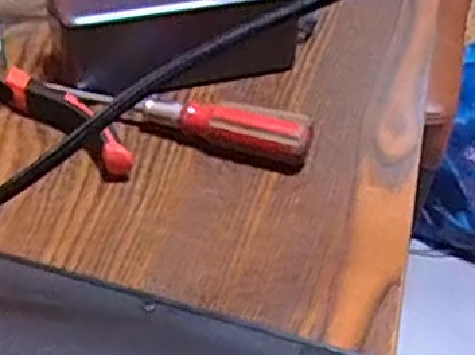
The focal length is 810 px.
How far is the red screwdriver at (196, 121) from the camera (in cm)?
40.3
